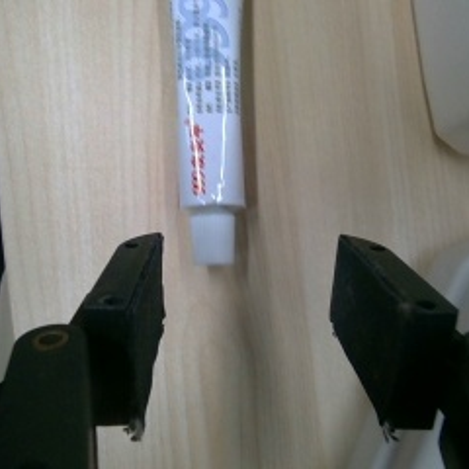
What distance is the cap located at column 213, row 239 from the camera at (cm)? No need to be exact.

13

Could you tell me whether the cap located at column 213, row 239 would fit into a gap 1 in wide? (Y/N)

Y

